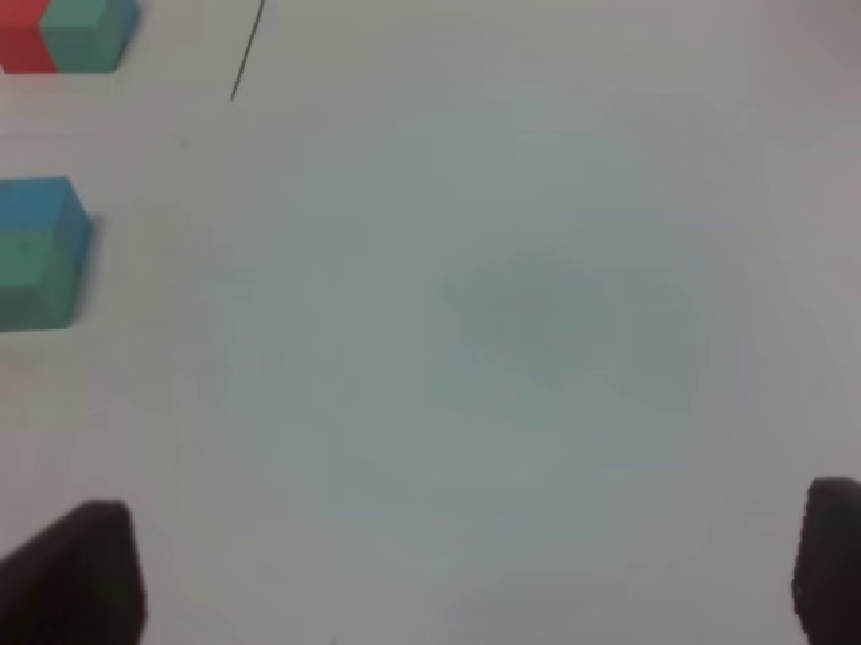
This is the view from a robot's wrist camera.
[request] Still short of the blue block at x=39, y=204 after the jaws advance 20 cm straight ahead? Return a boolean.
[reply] True
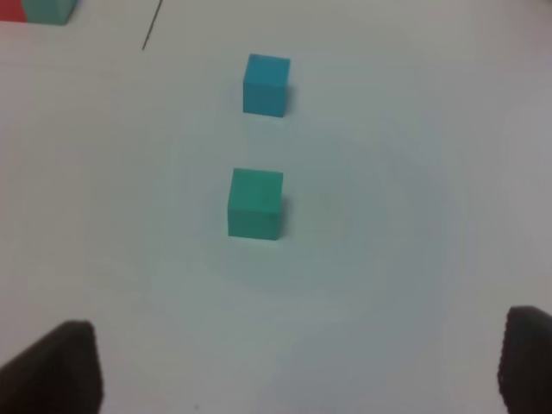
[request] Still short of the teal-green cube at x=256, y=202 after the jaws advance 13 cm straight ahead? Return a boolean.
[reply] True
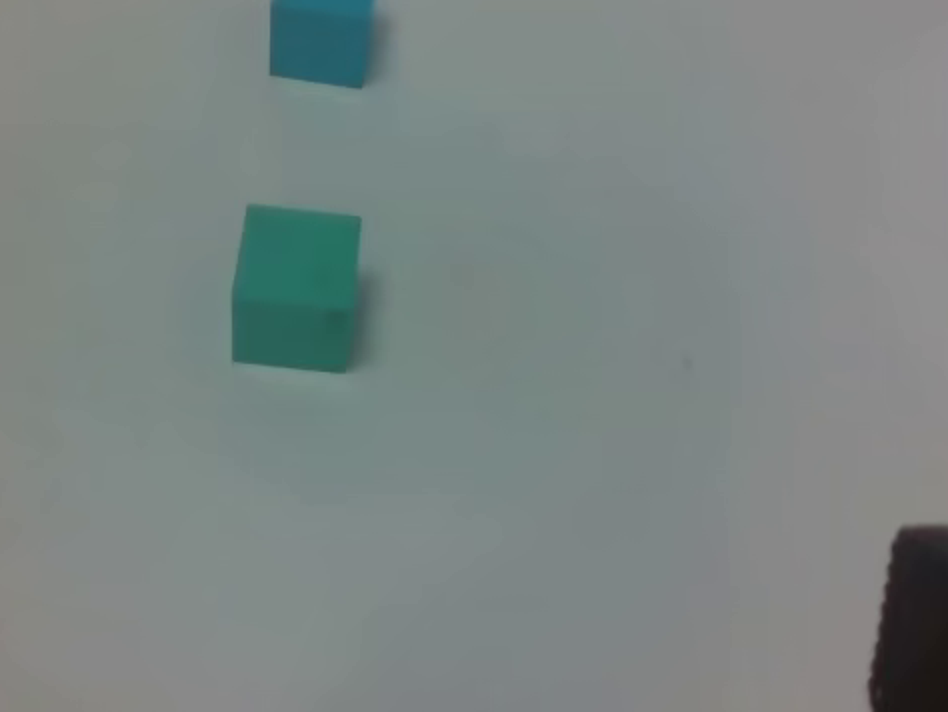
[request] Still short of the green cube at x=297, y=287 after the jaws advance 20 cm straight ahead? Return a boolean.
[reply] True
